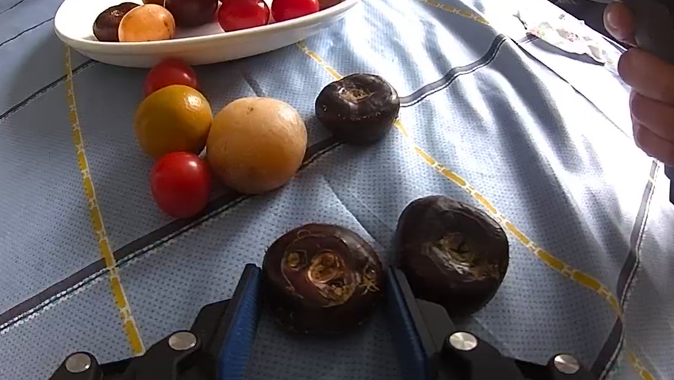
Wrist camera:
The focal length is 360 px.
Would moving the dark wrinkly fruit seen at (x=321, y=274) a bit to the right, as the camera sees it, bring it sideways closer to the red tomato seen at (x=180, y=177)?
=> no
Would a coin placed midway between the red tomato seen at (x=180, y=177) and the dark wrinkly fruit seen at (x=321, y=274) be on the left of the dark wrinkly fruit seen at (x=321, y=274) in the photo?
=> yes
